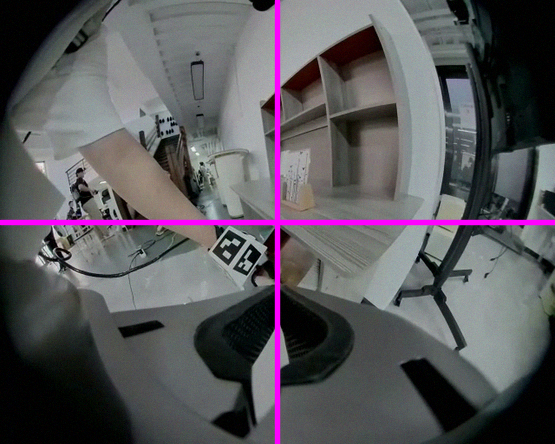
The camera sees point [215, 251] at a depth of 22.1 centimeters.
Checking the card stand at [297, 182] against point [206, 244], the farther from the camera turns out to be the card stand at [297, 182].
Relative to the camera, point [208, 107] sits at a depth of 262.8 centimeters.
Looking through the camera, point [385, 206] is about 27.9 centimeters away.
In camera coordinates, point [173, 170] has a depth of 205.0 centimeters.
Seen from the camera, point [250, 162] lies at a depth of 178.3 centimeters.
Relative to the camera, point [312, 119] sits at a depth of 57.6 centimeters.
